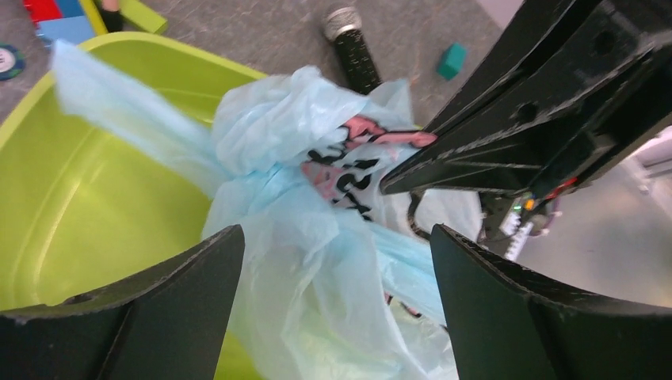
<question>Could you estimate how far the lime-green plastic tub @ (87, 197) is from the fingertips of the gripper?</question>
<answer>28.3 cm</answer>
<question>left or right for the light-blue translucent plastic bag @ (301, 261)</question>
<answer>Left</answer>
